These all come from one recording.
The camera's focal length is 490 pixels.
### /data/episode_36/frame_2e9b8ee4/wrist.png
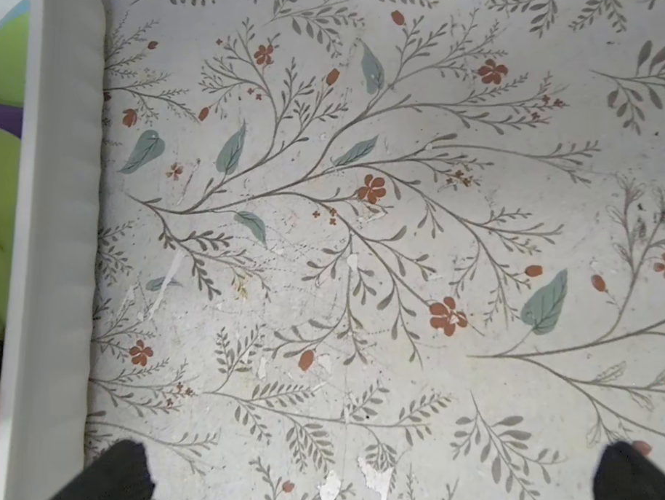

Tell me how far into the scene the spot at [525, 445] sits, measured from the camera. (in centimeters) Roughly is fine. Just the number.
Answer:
24
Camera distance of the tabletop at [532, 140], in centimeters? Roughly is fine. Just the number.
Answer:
25
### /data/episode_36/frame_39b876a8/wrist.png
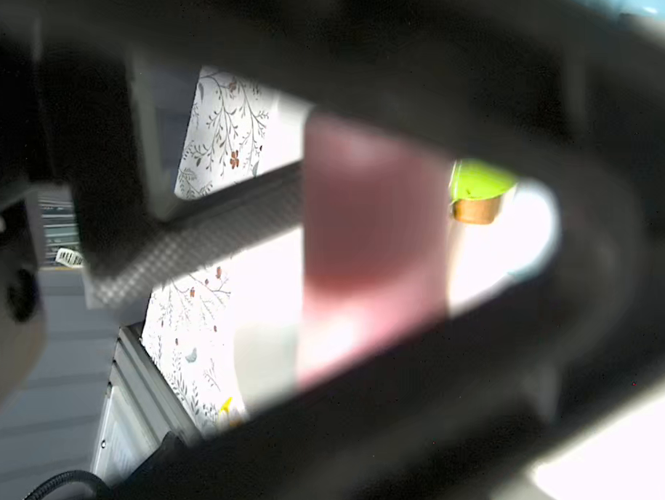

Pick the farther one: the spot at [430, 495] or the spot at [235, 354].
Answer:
spot at [235, 354]
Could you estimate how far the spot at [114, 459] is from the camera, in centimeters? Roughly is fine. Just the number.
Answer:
67
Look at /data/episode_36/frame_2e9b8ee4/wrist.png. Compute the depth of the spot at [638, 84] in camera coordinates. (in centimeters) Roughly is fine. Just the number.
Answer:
23
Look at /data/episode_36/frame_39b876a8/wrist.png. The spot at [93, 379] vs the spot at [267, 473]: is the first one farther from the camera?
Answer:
Yes.
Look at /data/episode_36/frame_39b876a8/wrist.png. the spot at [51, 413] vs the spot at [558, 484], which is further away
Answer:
spot at [51, 413]
